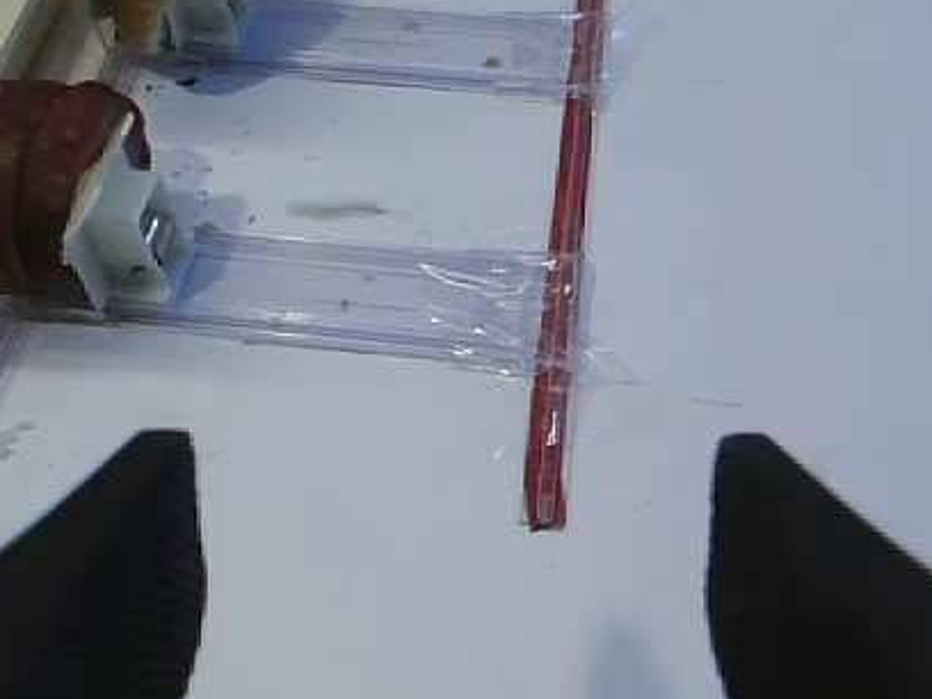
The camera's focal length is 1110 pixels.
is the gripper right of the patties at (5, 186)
yes
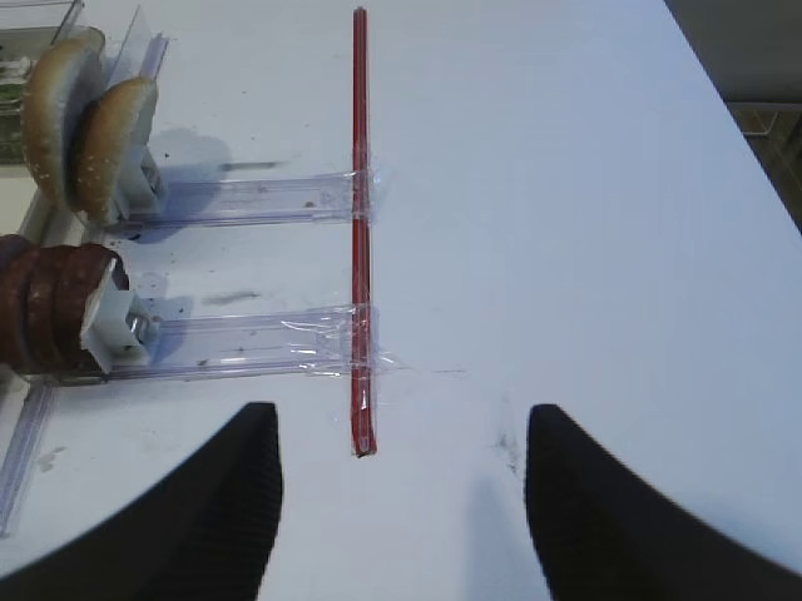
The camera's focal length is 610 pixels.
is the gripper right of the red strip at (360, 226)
yes
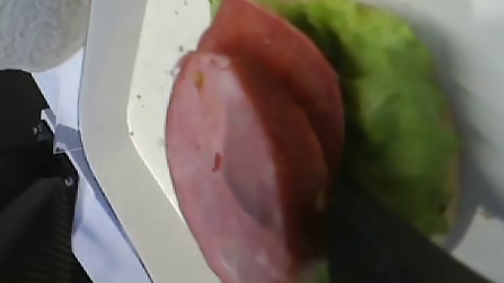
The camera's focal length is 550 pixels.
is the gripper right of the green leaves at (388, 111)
no
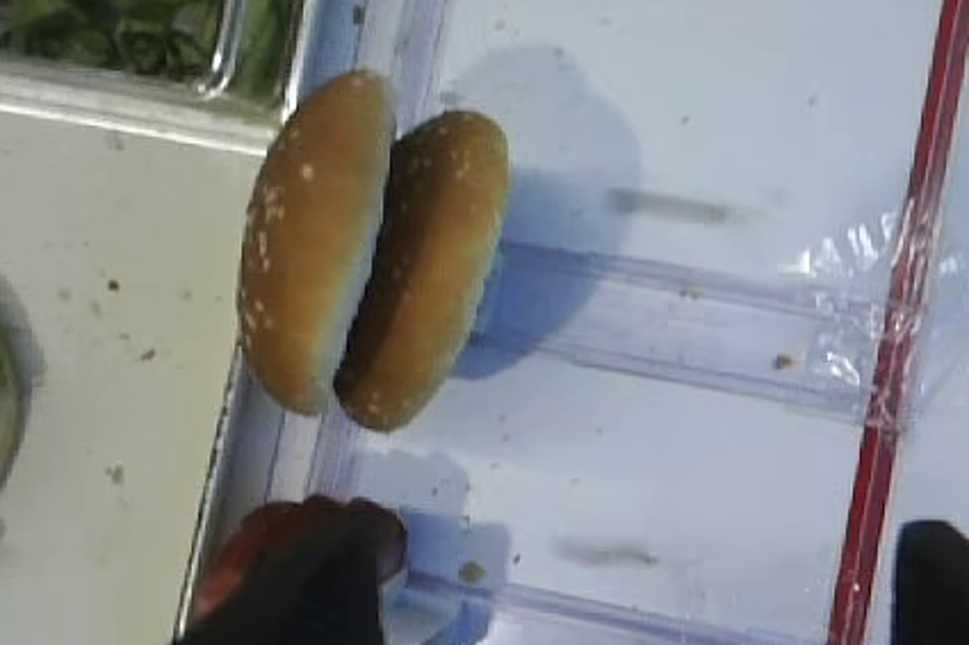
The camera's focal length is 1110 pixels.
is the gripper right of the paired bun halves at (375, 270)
yes
